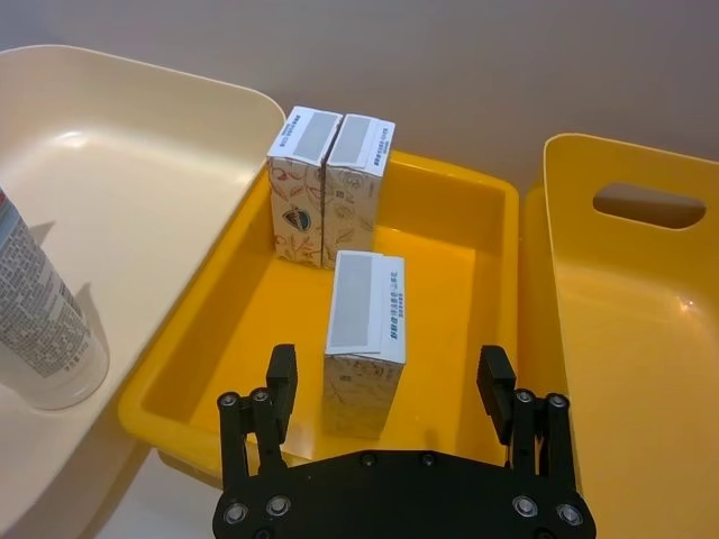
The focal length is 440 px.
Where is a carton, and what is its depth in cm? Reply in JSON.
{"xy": [365, 359], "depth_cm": 18.9}
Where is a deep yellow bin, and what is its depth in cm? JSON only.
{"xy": [447, 218], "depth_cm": 35.7}
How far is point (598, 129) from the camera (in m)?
0.311
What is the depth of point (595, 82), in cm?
28.8
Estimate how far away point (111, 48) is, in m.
0.365
